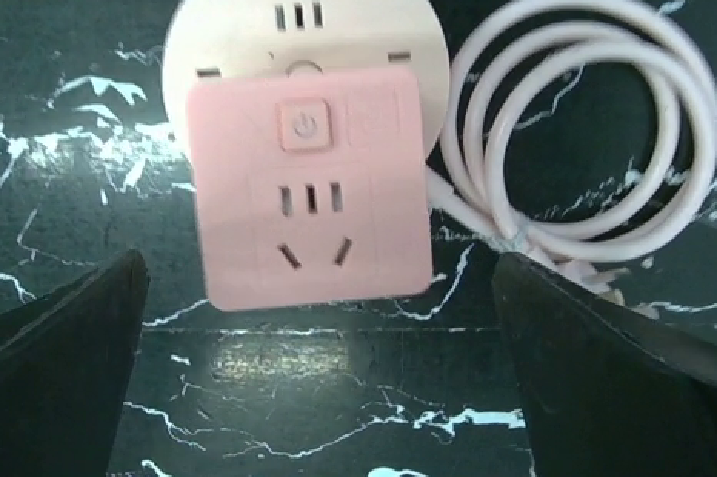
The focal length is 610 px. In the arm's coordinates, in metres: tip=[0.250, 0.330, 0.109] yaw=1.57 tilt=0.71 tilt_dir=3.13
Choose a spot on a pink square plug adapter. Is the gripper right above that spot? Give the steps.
Pink square plug adapter: at (308, 162)
Spot straight below the gripper: (319, 254)
Offset right in the picture ≈ -0.002 m
Offset up in the picture ≈ 0.024 m
Picture right, in the arm's axes = (cos(yaw), sin(yaw)) = (cos(1.57), sin(1.57)) = (0.001, 1.000)
Picture up, in the arm's axes = (-sin(yaw), cos(yaw)) = (-1.000, 0.001)
Move = offset right · picture right + offset up · picture up = -0.002 · (0.001, 1.000) + 0.024 · (-1.000, 0.001) = (-0.024, -0.002) m
New position = tip + move = (0.250, 0.330) + (-0.024, -0.002) = (0.226, 0.328) m
Distance to move = √((-0.024)² + (-0.002)²) = 0.024 m
Lined up (within 0.02 m)? 0.024 ≥ 0.02, so no
